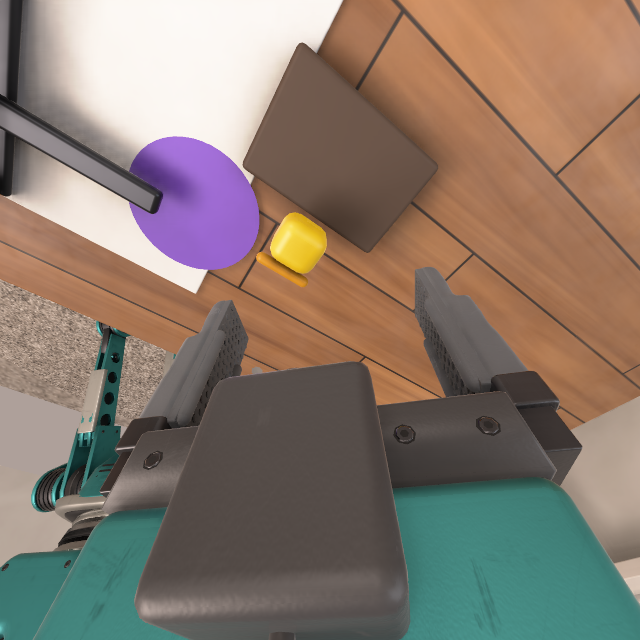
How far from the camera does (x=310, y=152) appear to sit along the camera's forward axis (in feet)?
0.669

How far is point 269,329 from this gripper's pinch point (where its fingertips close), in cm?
18.2

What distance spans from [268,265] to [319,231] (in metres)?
0.042

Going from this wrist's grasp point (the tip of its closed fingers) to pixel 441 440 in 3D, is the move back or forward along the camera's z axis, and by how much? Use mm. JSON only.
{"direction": "back", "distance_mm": 96}

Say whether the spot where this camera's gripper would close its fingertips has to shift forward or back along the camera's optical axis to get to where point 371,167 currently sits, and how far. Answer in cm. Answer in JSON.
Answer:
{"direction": "forward", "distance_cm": 5.1}

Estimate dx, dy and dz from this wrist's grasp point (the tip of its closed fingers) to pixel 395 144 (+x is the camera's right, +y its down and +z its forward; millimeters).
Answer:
(49, -113, 43)

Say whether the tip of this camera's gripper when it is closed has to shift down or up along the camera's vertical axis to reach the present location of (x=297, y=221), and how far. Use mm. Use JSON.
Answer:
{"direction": "up", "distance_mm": 56}

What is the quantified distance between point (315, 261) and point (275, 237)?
0.031m

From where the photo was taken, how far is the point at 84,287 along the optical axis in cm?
29.9

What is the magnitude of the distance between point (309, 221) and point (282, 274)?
0.134ft

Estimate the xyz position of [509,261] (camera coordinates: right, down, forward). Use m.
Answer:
(0.181, -0.056, 0.279)

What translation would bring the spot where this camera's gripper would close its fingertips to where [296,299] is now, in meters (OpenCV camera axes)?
(-0.027, -0.014, 0.148)

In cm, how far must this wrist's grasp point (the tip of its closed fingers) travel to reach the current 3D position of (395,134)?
13.3

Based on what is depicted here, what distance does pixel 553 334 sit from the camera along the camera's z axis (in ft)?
1.084

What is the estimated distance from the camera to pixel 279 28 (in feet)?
0.607

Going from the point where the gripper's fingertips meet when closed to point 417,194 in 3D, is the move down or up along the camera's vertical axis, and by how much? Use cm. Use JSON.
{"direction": "up", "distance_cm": 8.8}

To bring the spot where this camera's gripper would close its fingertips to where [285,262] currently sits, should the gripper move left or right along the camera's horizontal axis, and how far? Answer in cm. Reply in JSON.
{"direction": "left", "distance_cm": 2.6}

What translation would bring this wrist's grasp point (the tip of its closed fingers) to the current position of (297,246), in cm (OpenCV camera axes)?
(-1.7, -4.1, 3.3)

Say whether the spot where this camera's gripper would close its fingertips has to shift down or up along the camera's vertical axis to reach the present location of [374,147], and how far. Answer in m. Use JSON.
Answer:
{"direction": "up", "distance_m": 0.112}

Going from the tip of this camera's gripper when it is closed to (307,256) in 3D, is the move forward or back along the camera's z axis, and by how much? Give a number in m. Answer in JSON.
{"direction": "forward", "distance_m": 0.037}
